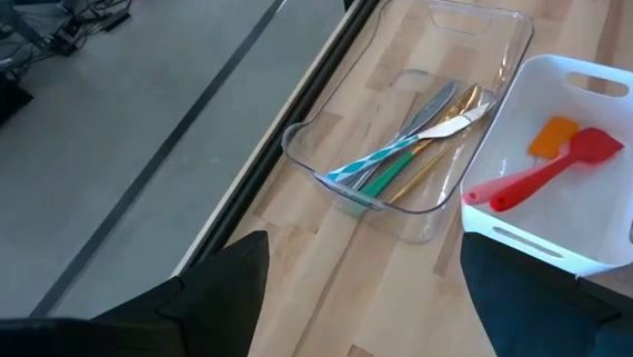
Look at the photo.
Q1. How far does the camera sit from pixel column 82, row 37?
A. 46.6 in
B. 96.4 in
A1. B

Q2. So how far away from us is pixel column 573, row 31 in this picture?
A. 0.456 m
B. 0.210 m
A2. A

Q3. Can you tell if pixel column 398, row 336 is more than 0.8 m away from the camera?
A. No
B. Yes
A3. A

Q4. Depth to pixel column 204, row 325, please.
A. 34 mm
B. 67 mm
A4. B

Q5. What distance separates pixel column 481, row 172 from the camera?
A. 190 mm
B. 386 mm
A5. B

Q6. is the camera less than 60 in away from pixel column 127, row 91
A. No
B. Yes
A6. A

